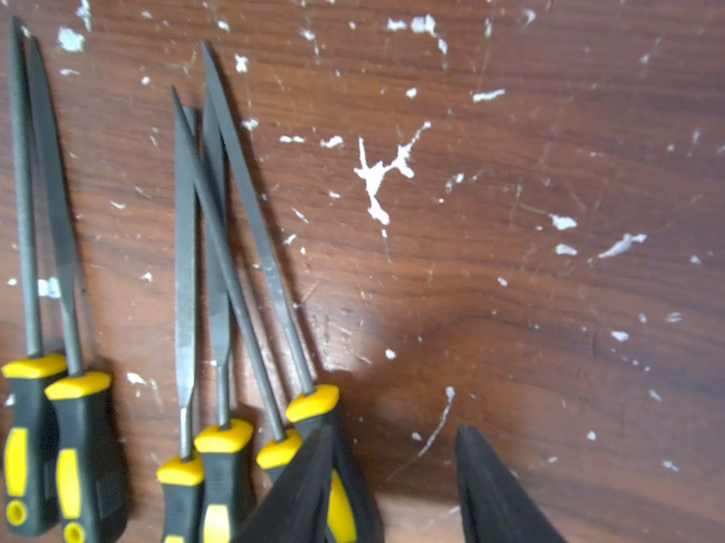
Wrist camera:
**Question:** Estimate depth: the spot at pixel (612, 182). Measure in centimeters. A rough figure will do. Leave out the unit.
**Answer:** 9

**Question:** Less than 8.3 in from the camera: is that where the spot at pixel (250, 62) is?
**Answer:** yes

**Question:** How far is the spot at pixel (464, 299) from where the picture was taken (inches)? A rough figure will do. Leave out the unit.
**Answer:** 4

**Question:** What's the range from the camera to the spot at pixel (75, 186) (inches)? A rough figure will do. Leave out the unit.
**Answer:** 5

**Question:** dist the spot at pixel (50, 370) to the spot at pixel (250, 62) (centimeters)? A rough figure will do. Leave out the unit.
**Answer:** 13

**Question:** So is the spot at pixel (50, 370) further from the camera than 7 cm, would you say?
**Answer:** yes

